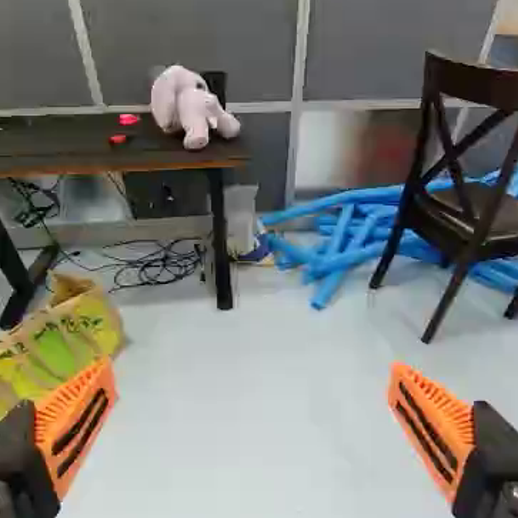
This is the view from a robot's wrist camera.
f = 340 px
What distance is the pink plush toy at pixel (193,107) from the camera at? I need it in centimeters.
It's roughly 105.2 centimeters from the lens.
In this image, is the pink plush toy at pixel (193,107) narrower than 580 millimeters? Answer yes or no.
yes
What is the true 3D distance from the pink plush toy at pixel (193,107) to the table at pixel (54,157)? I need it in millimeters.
About 447 millimeters, straight-line.
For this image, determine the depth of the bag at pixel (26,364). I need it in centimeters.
Its depth is about 99.3 centimeters.
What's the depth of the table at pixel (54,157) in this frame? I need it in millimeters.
About 1027 millimeters.
